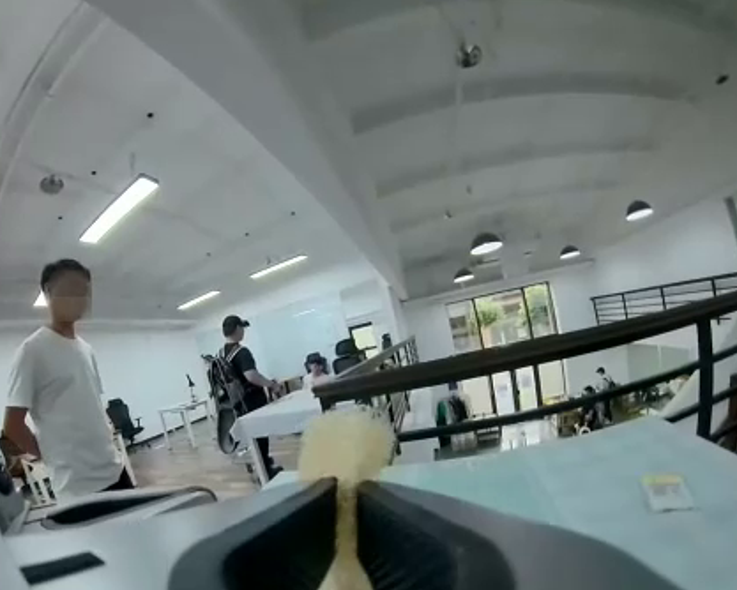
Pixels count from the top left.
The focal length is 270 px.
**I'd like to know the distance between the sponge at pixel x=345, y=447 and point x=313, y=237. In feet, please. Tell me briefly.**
About 16.9 ft, straight-line.

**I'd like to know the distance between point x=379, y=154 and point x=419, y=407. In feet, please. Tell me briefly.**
About 11.2 ft, straight-line.

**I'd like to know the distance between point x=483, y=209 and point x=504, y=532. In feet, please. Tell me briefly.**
About 18.8 ft, straight-line.

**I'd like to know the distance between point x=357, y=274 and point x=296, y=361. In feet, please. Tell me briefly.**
About 7.2 ft, straight-line.

